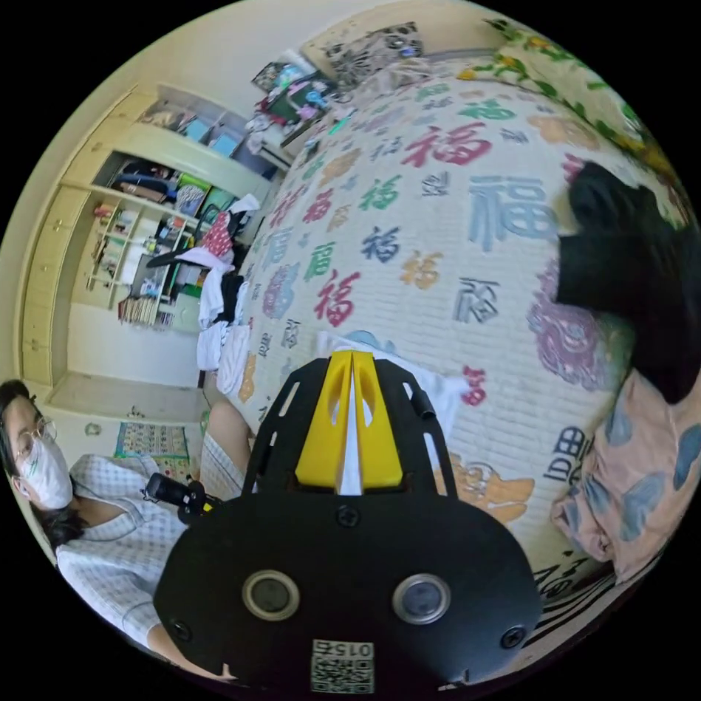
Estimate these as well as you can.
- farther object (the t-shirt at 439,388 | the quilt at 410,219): The quilt.
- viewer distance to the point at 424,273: 0.305 metres.
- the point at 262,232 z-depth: 0.875 metres.
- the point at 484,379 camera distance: 0.228 metres.
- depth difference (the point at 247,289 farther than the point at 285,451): 0.715 metres.
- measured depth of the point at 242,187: 1.845 metres.
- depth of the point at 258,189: 1.986 metres.
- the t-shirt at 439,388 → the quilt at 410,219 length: 0.304 metres.
